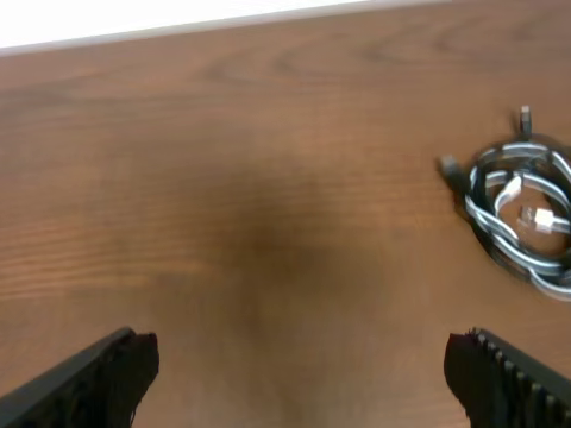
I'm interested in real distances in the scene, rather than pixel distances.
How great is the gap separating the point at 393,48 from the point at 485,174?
0.211 meters

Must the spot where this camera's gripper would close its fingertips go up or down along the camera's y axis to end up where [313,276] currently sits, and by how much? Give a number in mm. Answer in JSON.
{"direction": "down", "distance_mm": 22}

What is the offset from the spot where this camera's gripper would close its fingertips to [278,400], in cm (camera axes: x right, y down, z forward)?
(-0.8, 11.2, 20.7)

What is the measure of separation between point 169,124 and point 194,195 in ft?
0.333

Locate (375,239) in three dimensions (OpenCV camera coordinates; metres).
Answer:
(0.085, 0.024, 0.360)

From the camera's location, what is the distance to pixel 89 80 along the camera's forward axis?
47.9 cm

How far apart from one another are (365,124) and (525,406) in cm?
38.2

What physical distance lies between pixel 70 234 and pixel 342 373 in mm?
284

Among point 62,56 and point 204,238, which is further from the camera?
point 62,56

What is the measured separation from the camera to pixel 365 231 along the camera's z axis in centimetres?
36.4

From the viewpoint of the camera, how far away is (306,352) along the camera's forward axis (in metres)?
0.317

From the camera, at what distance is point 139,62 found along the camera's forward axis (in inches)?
19.25

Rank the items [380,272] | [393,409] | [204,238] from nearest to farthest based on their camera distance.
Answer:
[393,409]
[380,272]
[204,238]

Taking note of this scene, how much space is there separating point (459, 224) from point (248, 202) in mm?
206

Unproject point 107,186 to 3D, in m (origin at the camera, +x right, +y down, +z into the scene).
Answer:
(-0.182, -0.029, 0.404)

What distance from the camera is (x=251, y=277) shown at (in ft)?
1.148

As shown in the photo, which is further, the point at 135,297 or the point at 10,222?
the point at 10,222

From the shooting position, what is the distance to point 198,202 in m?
0.389

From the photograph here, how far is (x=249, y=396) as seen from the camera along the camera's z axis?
0.304 metres

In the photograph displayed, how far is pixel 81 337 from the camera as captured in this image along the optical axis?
0.334m

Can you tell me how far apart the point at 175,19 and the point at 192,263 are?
1.126ft

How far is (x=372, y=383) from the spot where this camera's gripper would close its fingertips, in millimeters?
241

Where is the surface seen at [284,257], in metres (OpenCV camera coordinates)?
(0.000, 0.040, 0.357)

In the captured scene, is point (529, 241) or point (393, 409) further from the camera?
point (529, 241)

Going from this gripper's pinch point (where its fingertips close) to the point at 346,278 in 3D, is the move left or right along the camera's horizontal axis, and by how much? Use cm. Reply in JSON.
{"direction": "right", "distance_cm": 5.2}

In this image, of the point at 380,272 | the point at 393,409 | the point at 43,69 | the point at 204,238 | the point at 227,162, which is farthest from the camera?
the point at 43,69

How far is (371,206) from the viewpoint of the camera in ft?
1.234
